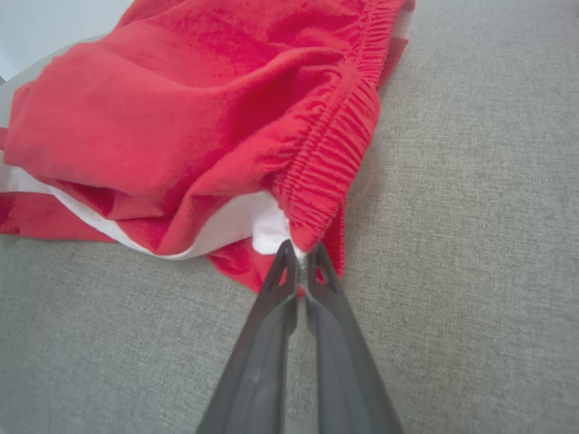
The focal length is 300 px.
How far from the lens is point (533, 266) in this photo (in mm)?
100

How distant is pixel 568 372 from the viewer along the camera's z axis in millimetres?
80

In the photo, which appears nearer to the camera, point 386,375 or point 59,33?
point 386,375

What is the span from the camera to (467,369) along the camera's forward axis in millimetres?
89

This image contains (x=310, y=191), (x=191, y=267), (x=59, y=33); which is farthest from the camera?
(x=59, y=33)

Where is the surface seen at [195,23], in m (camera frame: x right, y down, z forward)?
(-0.052, -0.108, 0.177)

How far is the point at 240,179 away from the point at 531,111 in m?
0.149

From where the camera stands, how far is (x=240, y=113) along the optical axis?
10.0cm

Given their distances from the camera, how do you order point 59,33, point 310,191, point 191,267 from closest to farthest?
point 310,191 < point 191,267 < point 59,33

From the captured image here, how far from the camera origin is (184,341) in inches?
4.97

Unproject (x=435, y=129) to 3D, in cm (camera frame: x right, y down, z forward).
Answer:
(7.4, -4.4, 14.9)

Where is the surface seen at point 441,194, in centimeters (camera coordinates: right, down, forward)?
(6.7, -1.0, 12.6)

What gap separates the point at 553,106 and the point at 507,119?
0.080 ft

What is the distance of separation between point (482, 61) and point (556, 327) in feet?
0.523

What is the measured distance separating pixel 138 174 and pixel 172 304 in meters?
0.062

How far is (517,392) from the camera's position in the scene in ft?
0.269

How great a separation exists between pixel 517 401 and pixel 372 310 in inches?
2.08

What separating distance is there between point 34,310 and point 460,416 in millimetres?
208

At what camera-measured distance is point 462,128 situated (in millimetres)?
145

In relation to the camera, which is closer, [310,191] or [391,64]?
[310,191]

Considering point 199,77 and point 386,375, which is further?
point 199,77

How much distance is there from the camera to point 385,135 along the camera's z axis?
15.5cm

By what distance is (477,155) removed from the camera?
0.133 m
